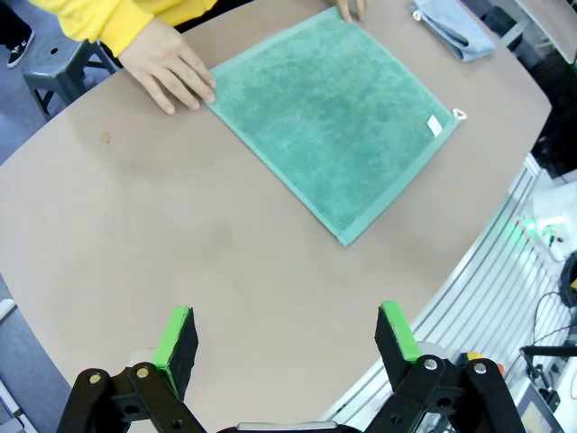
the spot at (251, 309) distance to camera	16 inches
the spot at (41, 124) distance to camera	46 inches
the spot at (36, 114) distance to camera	46 inches
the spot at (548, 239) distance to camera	27 inches
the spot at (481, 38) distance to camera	24 inches
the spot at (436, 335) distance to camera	23 inches
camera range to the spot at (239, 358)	15 inches
